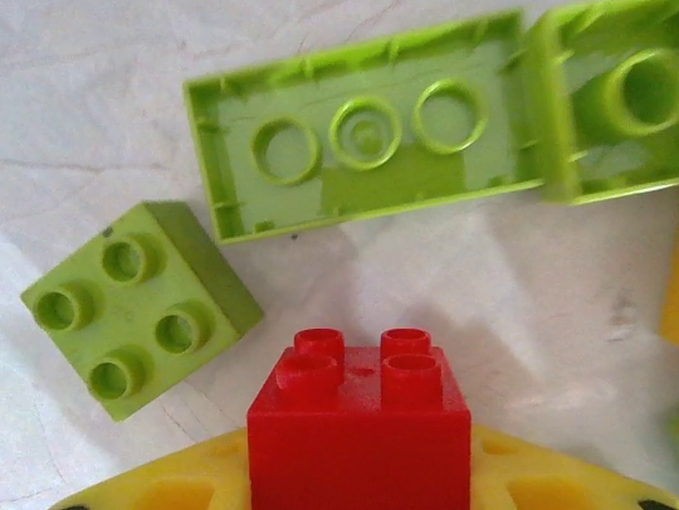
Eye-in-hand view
The green brick seen at (x=146, y=301) measures 3.5cm across.
Measured from the camera, the green brick seen at (x=146, y=301) is 9.2cm away.
